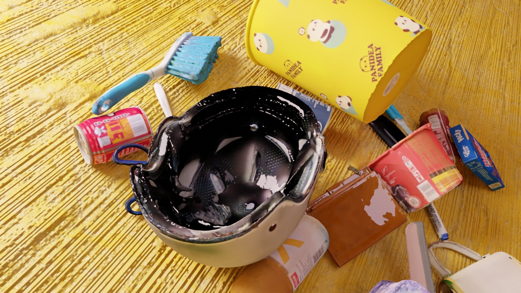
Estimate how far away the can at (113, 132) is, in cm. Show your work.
Opposite edges: (77, 146), (149, 123)
Actual size across the line of sight: about 11.0 cm
Size in pixels = sqrt((149 - 77)^2 + (146 - 123)^2) = 76 px
Focal length: about 370 px
Distance from the camera = focal length * actual size / size in pixels = 370 * 11.0 / 76 = 53.6 cm
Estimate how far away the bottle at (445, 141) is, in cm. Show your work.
Opposite edges: (419, 116), (461, 162)
Actual size across the line of sight: about 12.8 cm
Size in pixels = sqrt((461 - 419)^2 + (162 - 116)^2) = 62 px
Distance from the camera = focal length * actual size / size in pixels = 370 * 12.8 / 62 = 76.4 cm
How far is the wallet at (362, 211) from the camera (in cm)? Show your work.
Opposite edges: (328, 251), (399, 205)
Actual size across the line of sight: about 13.1 cm
Size in pixels = sqrt((399 - 328)^2 + (251 - 205)^2) = 85 px
Distance from the camera = focal length * actual size / size in pixels = 370 * 13.1 / 85 = 57.0 cm
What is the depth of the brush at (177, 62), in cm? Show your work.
Opposite edges: (98, 114), (203, 36)
Actual size across the line of sight: about 22.3 cm
Size in pixels = sqrt((203 - 98)^2 + (114 - 36)^2) = 131 px
Distance from the camera = focal length * actual size / size in pixels = 370 * 22.3 / 131 = 63.0 cm
